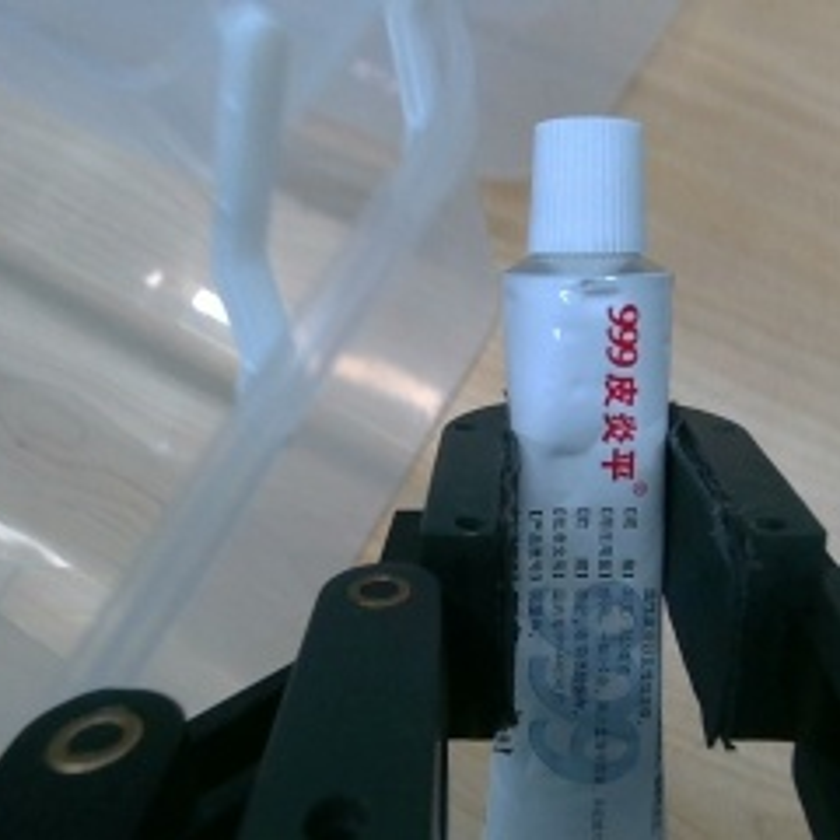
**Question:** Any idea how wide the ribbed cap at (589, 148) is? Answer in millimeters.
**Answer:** Around 13 mm, I'd say.

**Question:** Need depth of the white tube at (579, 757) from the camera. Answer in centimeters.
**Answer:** That's 9.3 cm.

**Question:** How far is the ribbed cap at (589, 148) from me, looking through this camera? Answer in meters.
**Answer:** 0.091 m, roughly.

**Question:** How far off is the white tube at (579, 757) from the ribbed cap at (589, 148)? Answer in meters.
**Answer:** 0.074 m

